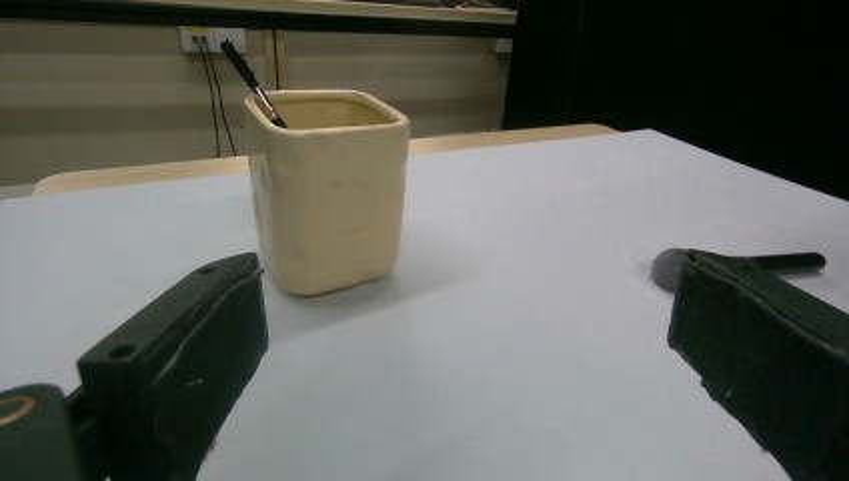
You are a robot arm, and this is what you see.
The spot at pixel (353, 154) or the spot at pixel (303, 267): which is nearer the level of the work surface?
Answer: the spot at pixel (303, 267)
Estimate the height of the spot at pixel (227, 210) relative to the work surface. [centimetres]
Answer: 0.0 cm
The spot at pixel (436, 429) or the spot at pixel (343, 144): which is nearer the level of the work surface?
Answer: the spot at pixel (436, 429)
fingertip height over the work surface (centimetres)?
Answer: 11.7 cm
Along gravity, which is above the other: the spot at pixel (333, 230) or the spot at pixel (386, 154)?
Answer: the spot at pixel (386, 154)
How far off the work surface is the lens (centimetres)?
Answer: 18.1 cm
